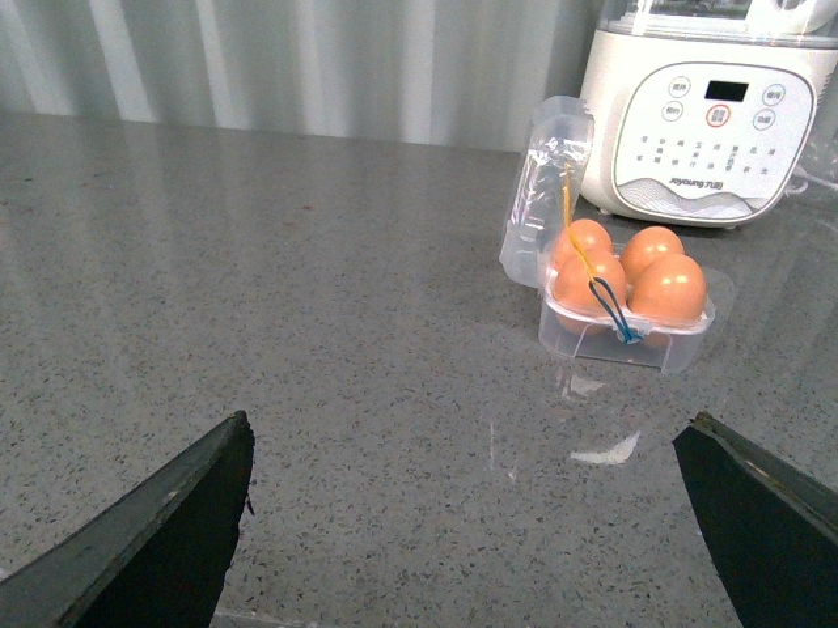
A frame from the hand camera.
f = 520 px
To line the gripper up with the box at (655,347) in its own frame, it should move 132 millimetres to the right and 98 millimetres down.
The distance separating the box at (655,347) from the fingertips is 245 millimetres.
